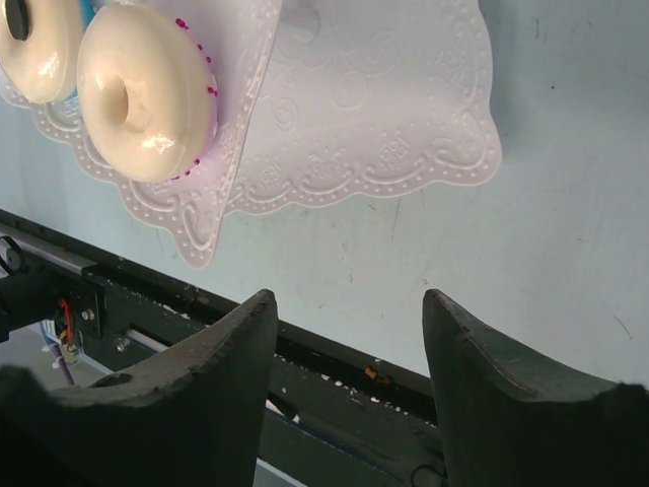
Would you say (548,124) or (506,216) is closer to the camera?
(548,124)

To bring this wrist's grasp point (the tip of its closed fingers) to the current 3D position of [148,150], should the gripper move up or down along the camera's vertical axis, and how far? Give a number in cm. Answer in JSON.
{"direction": "up", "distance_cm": 5.5}

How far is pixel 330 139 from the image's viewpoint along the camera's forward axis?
309 mm

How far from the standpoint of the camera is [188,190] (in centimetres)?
20.9

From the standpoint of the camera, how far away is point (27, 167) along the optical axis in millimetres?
547

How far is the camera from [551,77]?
23.2 centimetres

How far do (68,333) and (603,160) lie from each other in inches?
23.26

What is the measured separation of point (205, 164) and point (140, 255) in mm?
306

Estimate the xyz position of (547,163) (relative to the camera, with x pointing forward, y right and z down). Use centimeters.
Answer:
(24.3, 12.8, -4.6)

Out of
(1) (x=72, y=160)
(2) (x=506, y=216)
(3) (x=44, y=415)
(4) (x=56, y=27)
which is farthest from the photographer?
(1) (x=72, y=160)

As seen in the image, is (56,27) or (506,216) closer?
(56,27)

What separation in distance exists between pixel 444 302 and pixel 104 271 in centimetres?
48.1

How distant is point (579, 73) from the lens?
0.736 ft

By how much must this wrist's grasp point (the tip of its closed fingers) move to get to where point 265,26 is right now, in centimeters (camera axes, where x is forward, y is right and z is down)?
(0.7, -2.9, -9.5)

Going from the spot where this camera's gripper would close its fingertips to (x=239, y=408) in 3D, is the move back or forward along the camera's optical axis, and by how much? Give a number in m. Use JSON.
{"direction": "back", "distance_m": 0.047}

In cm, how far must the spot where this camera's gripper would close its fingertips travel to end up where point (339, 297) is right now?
19.5

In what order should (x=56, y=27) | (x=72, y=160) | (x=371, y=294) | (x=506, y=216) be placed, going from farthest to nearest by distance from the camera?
(x=72, y=160)
(x=371, y=294)
(x=506, y=216)
(x=56, y=27)

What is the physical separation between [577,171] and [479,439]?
0.205 metres

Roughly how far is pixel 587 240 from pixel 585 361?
75mm

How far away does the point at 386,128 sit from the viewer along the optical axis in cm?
28.6

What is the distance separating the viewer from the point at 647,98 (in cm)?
21.1

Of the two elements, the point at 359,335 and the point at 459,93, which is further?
the point at 359,335

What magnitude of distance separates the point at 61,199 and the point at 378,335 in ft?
1.362

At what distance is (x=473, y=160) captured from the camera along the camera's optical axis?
0.822ft

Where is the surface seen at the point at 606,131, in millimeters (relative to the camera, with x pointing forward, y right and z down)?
(223, 151, -60)

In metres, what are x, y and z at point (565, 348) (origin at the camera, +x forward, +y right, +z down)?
(0.260, 0.149, 0.065)

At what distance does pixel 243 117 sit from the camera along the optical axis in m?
0.168
